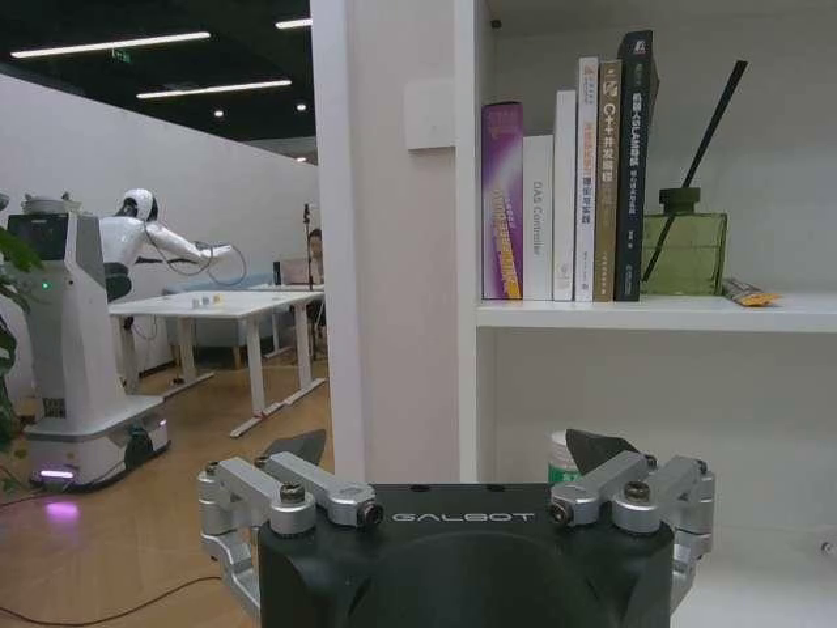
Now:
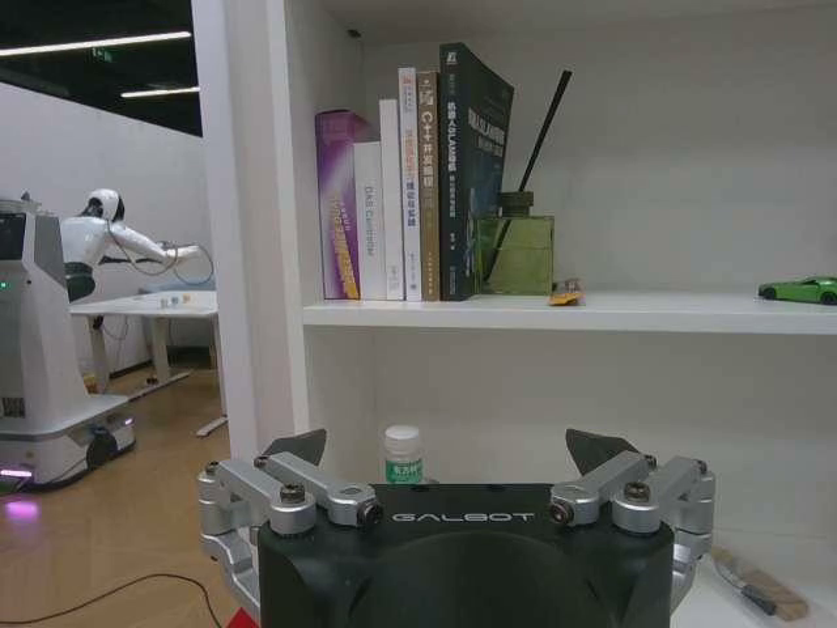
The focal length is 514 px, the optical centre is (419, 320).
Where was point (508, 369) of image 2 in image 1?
[638, 371]
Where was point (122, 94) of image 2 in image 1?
[138, 95]
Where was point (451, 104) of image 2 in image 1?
[637, 95]
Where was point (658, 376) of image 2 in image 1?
[802, 379]
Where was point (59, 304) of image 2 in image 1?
[99, 304]
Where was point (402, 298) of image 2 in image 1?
[570, 299]
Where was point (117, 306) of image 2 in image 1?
[148, 307]
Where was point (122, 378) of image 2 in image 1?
[148, 379]
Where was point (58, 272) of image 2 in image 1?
[97, 273]
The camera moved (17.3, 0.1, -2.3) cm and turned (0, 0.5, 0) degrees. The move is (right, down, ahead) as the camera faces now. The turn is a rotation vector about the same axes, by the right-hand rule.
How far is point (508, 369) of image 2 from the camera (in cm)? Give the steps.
Match in image 1: (638, 371)
Lens distortion: small
Corrected for the turn = (638, 371) rotated by (0, -0.5, 0) degrees = (633, 371)
Shift in x = 633 - 508 = 125 px
Pixels from centre = 633 - 419 = 214 px
Depth = (focal length · move right - pixels from centre · move ahead) / shift = (514 · 17.3 - 214 · (-2.3)) / 125 = (8892.2 - (-492.2)) / 125 = 9384.4 / 125 = 75.1 cm
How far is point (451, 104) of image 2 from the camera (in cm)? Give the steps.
Match in image 1: (637, 95)
Lens distortion: small
Corrected for the turn = (637, 95) rotated by (0, -0.5, 0) degrees = (632, 96)
Shift in x = 632 - 451 = 181 px
Pixels from centre = 632 - 419 = 213 px
Depth = (focal length · move right - pixels from centre · move ahead) / shift = (514 · 17.3 - 213 · (-2.3)) / 181 = (8892.2 - (-489.9)) / 181 = 9382.1 / 181 = 51.8 cm
